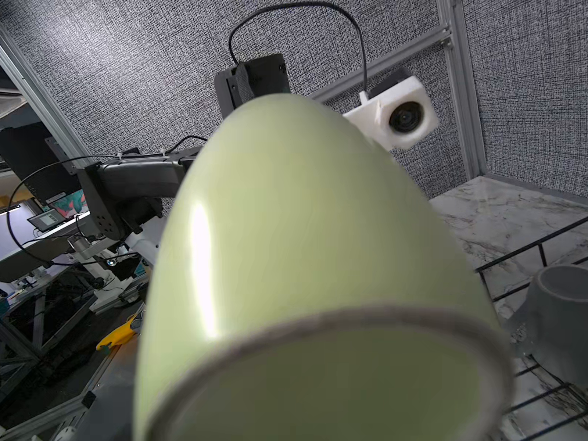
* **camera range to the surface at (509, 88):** 596 mm
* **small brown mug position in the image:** no small brown mug visible
